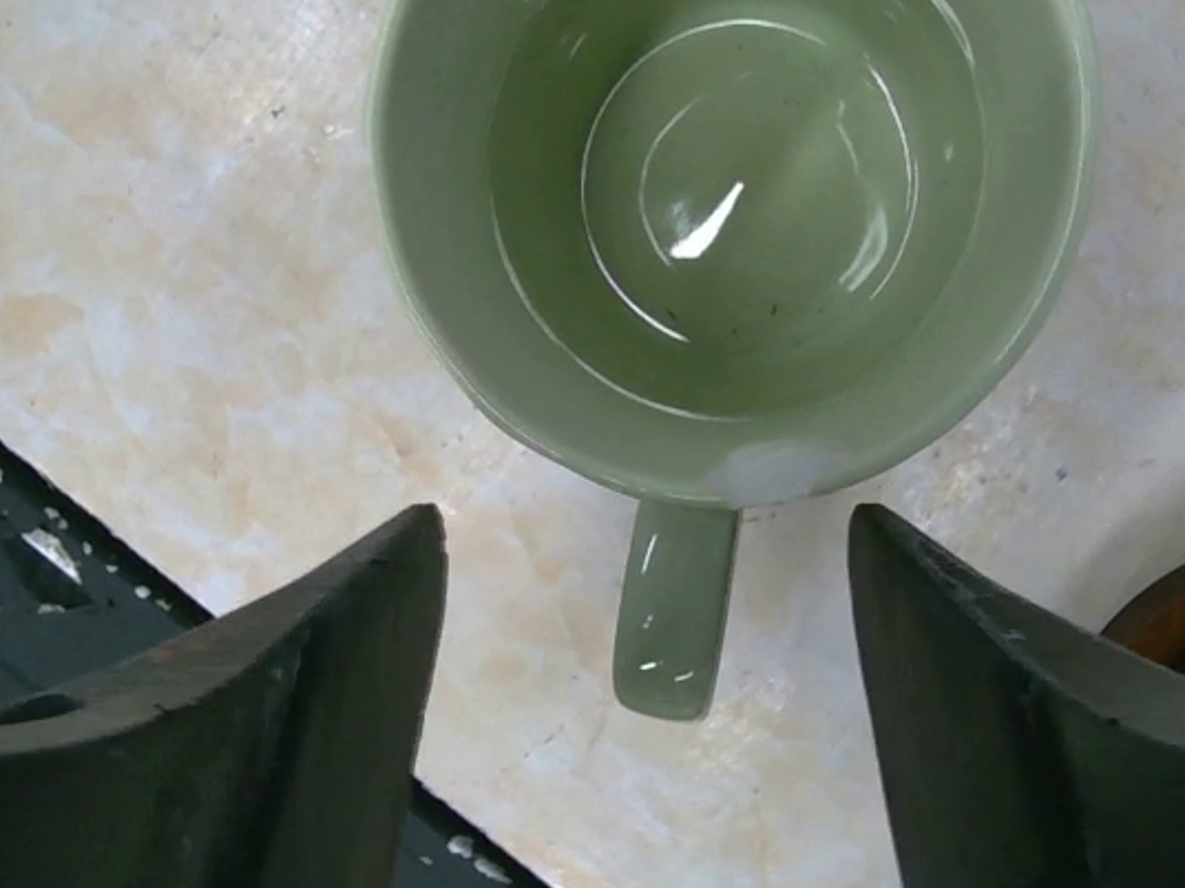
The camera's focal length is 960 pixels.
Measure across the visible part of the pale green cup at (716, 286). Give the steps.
Physical size ≈ 7.8 cm
Endpoints: (403, 286), (1055, 286)
Apparent size = 1055 - 403 = 652 px
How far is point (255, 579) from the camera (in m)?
0.231
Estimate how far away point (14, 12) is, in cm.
21.7
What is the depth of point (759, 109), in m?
0.189
